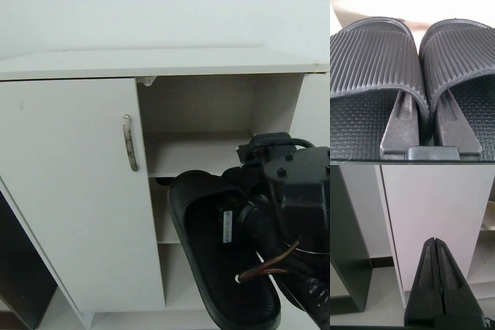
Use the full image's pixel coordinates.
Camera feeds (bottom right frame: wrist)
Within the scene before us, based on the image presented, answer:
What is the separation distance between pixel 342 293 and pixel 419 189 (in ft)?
1.501

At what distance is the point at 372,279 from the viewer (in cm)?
78.5

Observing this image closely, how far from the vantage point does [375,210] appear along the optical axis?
0.648 m

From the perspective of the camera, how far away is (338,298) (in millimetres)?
574

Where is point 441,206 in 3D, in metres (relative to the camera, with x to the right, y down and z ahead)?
(0.072, -0.101, 0.369)

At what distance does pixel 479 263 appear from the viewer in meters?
0.629

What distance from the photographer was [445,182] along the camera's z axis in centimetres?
33.4

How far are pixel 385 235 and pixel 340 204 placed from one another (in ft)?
0.833

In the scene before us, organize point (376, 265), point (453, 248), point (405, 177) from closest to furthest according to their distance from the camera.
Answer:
1. point (405, 177)
2. point (453, 248)
3. point (376, 265)

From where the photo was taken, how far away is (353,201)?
0.618 metres

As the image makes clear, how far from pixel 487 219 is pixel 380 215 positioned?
435 millimetres

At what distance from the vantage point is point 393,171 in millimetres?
317

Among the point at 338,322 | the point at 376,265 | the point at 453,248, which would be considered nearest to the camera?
the point at 453,248

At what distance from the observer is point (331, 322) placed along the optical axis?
0.628 metres

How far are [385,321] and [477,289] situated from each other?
434 millimetres

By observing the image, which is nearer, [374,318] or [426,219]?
[426,219]

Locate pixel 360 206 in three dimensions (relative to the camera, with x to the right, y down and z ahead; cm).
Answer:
(-21.3, -16.8, 63.5)

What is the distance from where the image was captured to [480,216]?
0.388m

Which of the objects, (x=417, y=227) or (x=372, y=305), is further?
(x=372, y=305)

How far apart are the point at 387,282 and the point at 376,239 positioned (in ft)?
0.729

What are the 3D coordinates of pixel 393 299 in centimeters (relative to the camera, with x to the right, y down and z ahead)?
(-8.8, 24.3, 70.3)

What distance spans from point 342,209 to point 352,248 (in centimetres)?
14.8
